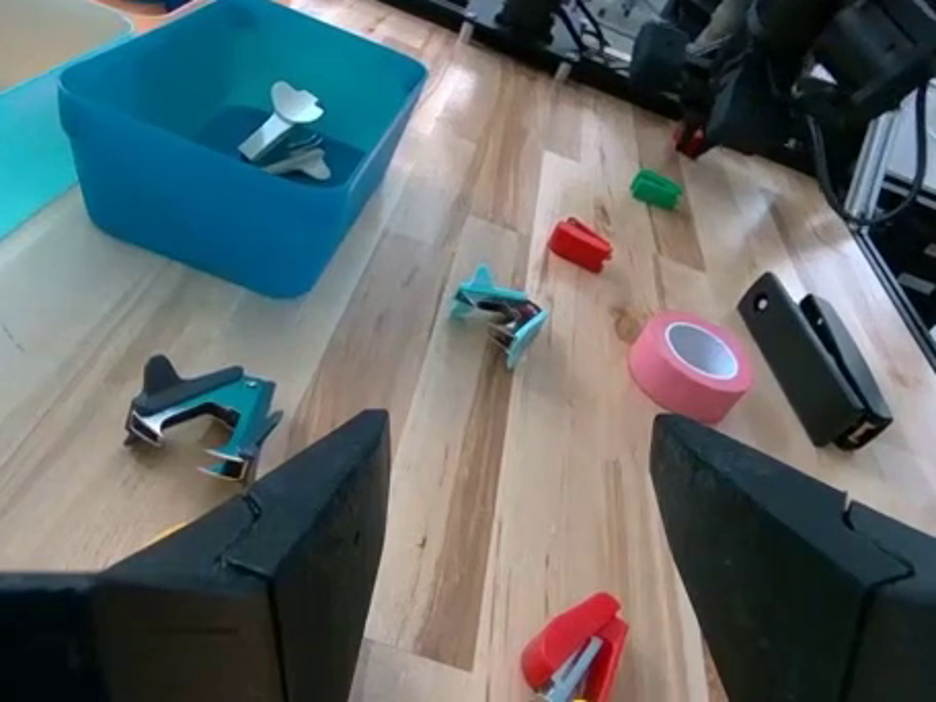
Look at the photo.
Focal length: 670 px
[request] If the photo were rotated 360 degrees, which side would the pink tape end up on, right or left?
[reply] right
[request] With y pointing up, when moving the mouse from the red stapler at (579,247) to the pink tape, is the vertical offset positive or negative?
[reply] negative
[request] If a waterline drawn on the image rose steadily from its bottom edge, which of the pink tape or the red stapler would it reach last?
[reply] the red stapler
[request] In a left-to-right mirrored copy of this picture, which half holds the pink tape: left or right?
[reply] left
